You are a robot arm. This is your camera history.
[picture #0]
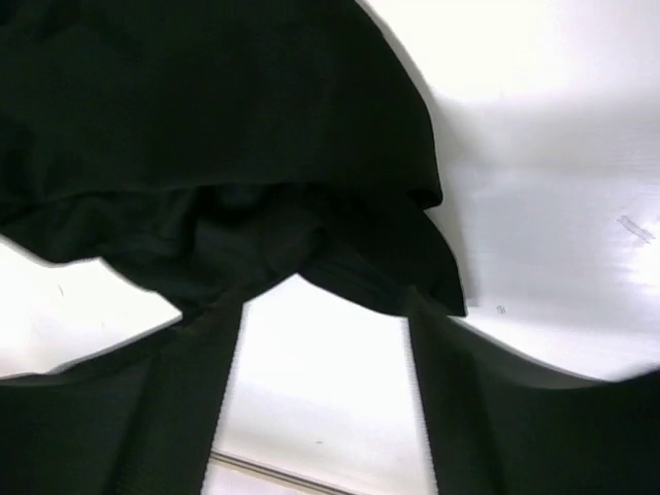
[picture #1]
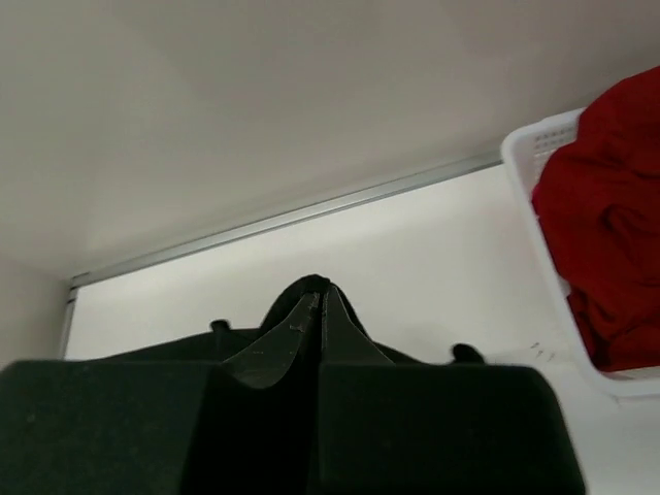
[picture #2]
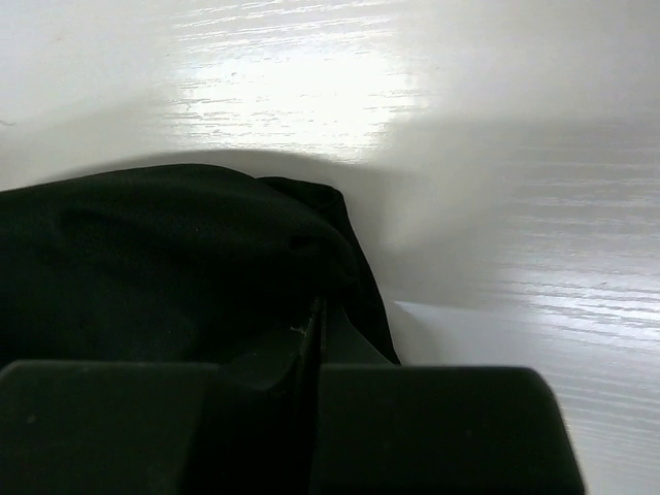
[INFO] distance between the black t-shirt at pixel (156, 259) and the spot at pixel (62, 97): 6.8 cm
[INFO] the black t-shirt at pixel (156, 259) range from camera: 15.5 cm
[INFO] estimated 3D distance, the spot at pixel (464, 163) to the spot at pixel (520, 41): 3.5 cm
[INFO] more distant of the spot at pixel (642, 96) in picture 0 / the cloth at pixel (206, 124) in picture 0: The cloth at pixel (206, 124) in picture 0
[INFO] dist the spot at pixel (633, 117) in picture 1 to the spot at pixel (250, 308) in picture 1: 60.0 cm
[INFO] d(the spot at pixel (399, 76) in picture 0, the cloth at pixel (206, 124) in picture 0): 9.3 cm
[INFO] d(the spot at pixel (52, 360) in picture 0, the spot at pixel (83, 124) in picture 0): 32.6 cm
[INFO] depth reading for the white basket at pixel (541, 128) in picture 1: 53.9 cm
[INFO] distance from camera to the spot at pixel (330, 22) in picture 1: 44.2 cm
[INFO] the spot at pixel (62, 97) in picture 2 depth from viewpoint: 14.8 cm
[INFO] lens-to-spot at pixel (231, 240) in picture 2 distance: 14.0 cm
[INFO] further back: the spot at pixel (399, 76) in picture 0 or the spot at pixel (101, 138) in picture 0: The spot at pixel (101, 138) in picture 0
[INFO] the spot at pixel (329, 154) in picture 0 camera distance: 17.5 cm
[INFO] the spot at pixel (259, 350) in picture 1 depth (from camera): 8.8 cm
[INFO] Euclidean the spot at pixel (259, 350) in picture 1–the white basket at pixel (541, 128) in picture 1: 56.5 cm
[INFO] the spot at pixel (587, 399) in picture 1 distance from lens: 47.5 cm
